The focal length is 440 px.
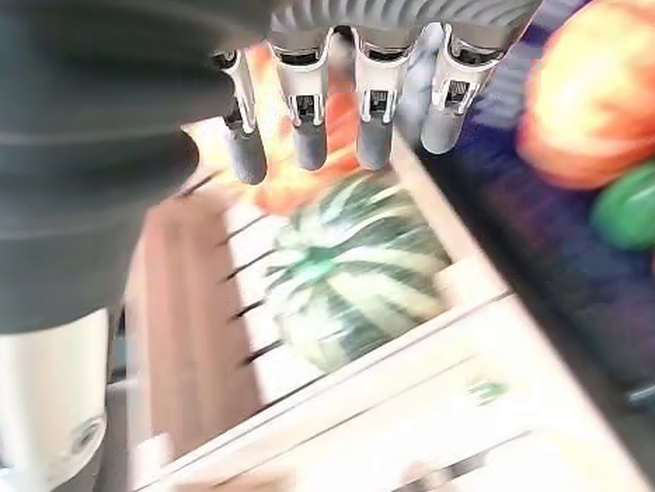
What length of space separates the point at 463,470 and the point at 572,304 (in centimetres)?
19.9

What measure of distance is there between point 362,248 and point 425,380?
139mm

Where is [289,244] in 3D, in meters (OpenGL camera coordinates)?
(-0.041, 0.001, -0.482)

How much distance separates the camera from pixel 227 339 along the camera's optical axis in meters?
0.66

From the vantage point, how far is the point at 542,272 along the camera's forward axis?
1.495 ft

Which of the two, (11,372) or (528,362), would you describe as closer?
(11,372)

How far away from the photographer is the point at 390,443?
0.47 meters

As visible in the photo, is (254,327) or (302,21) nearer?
(302,21)

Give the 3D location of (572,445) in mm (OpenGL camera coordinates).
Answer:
(176, -143, -307)

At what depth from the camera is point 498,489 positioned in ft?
1.35

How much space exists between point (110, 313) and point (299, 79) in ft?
0.34

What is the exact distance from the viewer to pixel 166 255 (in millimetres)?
679

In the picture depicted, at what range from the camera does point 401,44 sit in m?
0.14

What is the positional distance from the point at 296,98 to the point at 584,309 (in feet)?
1.30

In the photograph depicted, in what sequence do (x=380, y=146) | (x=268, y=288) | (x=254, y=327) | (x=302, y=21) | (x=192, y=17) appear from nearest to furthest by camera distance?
(x=192, y=17) < (x=302, y=21) < (x=380, y=146) < (x=268, y=288) < (x=254, y=327)

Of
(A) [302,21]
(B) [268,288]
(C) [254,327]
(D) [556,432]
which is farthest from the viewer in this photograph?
(C) [254,327]

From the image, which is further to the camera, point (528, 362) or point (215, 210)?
point (215, 210)

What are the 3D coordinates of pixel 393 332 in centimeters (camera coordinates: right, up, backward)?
(5.9, -7.8, -39.0)

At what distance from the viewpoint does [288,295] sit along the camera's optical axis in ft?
1.49

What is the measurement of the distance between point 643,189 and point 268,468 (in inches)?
18.46

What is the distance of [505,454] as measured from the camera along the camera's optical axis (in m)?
0.42

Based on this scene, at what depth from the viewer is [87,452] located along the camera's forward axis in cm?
7.3

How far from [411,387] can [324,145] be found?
302 mm
